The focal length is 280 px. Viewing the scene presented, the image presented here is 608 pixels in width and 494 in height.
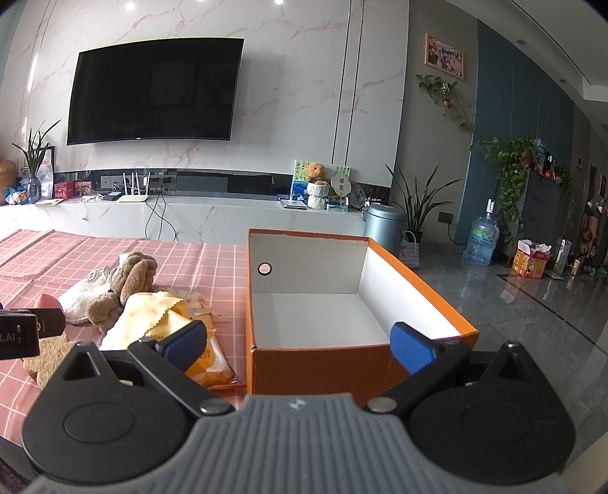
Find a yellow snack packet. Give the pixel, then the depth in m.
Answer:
(213, 361), 0.278 m

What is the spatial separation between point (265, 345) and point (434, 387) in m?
0.316

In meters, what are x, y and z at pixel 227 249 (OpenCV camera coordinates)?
(-0.177, -0.017, 0.673)

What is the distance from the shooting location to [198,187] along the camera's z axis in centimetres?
177.4

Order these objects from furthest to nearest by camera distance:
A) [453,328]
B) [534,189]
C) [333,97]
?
[534,189] > [333,97] > [453,328]

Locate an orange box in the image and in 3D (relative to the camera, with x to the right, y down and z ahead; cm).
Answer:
(323, 365), at (1.7, 7.9, 19.6)

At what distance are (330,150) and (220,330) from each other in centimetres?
171.6

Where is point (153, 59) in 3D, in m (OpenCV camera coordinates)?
(-0.932, -1.245, 1.299)

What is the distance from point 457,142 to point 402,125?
57.3 cm

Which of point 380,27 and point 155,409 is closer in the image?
point 155,409

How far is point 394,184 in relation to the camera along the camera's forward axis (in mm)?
2026

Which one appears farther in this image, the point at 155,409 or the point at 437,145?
the point at 437,145

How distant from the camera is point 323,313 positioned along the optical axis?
45.4 centimetres

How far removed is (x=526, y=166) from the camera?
6.160 ft

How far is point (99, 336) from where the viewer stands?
0.309 meters

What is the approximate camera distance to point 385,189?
6.667ft

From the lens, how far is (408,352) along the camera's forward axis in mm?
109

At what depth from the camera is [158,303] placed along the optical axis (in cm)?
26.4

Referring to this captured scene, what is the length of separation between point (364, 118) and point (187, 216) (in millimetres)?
1354
